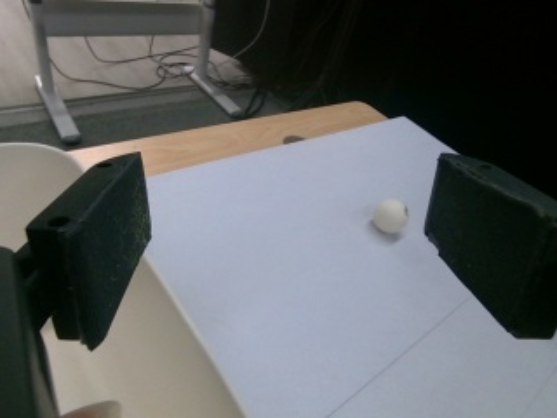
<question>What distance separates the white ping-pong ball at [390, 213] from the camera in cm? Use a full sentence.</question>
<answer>Relative to the camera, the white ping-pong ball at [390, 213] sits at a depth of 43.1 cm.</answer>
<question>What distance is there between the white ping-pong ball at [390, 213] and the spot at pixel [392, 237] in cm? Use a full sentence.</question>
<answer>The distance separating the white ping-pong ball at [390, 213] and the spot at pixel [392, 237] is roughly 3.6 cm.</answer>
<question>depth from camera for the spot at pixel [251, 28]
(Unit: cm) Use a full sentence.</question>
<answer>In camera coordinates, the spot at pixel [251, 28] has a depth of 198.5 cm.</answer>
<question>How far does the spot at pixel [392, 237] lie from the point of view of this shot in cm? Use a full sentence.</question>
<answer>The spot at pixel [392, 237] sits 45.1 cm from the camera.</answer>
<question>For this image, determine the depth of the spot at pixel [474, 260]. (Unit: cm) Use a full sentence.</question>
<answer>The distance from the camera to the spot at pixel [474, 260] comes out to 9.2 cm.</answer>
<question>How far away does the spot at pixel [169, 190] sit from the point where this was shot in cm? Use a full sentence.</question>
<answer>The distance from the camera to the spot at pixel [169, 190] is 41.8 cm.</answer>
